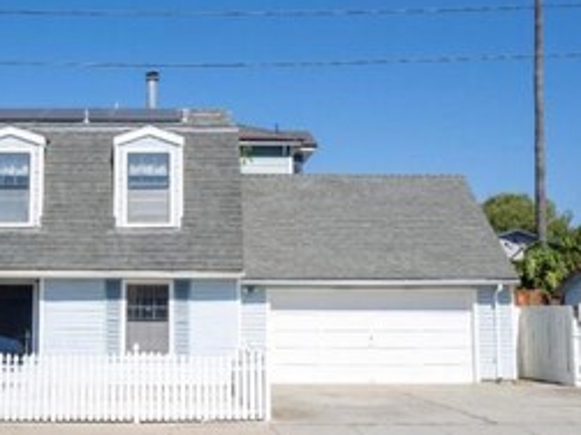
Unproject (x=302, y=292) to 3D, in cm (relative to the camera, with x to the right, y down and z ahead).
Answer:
(24, 184, 2366)

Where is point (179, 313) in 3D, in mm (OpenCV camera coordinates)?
(-2256, 1944, 19297)

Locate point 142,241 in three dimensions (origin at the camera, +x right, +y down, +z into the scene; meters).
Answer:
(-3.03, 0.50, 19.38)

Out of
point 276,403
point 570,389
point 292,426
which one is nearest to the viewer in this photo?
point 292,426

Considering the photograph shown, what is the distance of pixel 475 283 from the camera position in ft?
78.6

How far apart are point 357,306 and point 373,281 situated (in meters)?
0.81

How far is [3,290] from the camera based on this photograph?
1968cm

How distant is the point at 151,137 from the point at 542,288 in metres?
15.8

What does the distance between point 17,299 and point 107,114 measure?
516cm

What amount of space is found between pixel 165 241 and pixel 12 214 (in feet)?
10.8

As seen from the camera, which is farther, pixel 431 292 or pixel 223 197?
pixel 431 292

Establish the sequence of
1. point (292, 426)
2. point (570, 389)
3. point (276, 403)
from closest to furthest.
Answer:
point (292, 426) → point (276, 403) → point (570, 389)

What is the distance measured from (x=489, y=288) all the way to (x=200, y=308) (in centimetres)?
825

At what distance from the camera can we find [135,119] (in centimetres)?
2220

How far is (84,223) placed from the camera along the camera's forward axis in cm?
1945

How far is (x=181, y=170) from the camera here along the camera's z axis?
792 inches

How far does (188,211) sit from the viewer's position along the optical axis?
1997 cm

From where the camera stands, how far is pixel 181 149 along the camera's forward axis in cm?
2008

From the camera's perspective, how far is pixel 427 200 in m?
27.2

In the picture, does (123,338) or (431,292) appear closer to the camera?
(123,338)

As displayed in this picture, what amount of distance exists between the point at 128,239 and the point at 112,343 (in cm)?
214

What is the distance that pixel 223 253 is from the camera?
19343 mm
